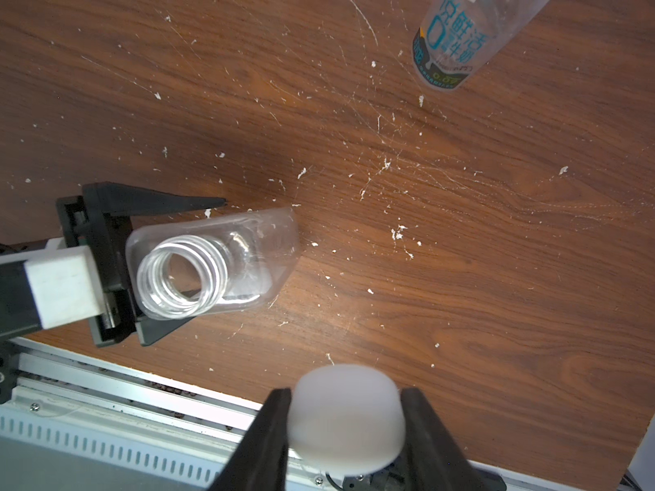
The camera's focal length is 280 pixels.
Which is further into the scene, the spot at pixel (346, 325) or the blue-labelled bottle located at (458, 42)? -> the spot at pixel (346, 325)
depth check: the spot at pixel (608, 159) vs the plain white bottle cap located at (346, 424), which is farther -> the spot at pixel (608, 159)
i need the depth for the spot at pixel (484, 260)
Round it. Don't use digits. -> thirty-one centimetres
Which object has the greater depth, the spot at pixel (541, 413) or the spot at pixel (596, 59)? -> the spot at pixel (541, 413)
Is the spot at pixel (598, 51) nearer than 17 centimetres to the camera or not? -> no
